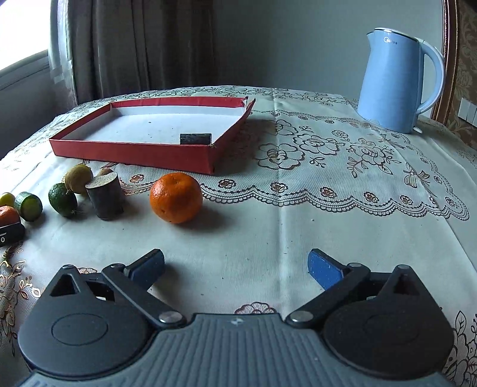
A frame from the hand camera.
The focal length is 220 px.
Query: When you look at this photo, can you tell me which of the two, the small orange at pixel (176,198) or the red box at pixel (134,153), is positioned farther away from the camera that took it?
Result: red box
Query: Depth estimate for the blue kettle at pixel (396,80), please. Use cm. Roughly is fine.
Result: 32
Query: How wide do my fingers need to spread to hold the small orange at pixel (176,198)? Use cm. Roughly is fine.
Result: 4
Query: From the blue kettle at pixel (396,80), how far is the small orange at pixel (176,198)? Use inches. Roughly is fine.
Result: 19
